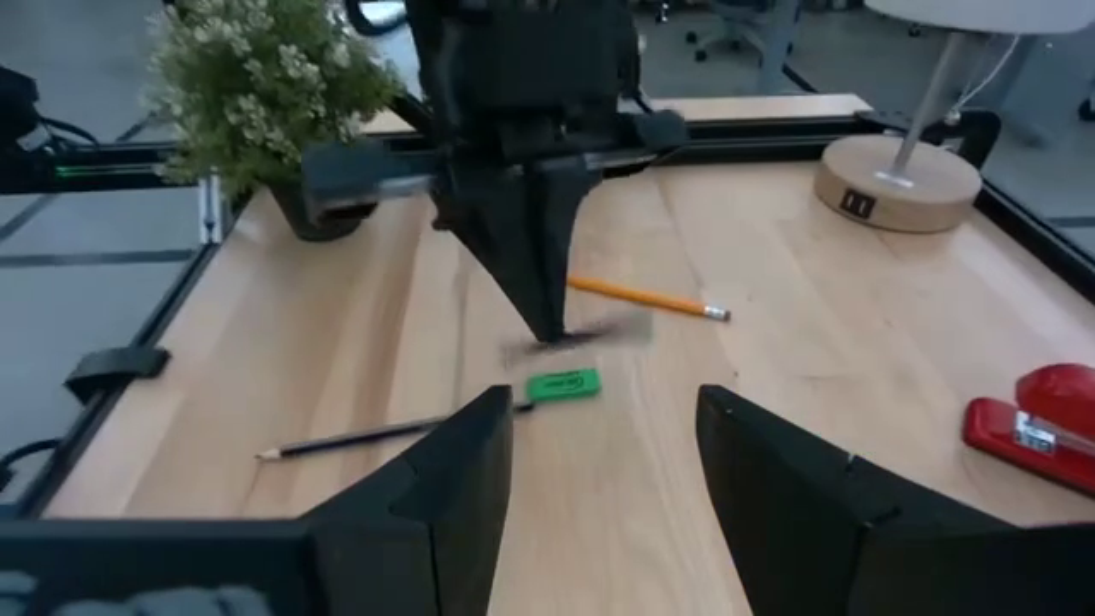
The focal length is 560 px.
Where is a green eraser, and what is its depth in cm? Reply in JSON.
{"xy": [575, 384], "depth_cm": 37.4}
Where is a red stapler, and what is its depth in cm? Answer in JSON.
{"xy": [1035, 433], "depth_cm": 32.3}
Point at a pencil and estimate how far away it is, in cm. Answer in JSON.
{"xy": [591, 284], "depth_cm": 45.4}
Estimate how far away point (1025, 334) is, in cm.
40.8
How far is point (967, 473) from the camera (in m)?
0.324
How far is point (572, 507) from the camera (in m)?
0.313
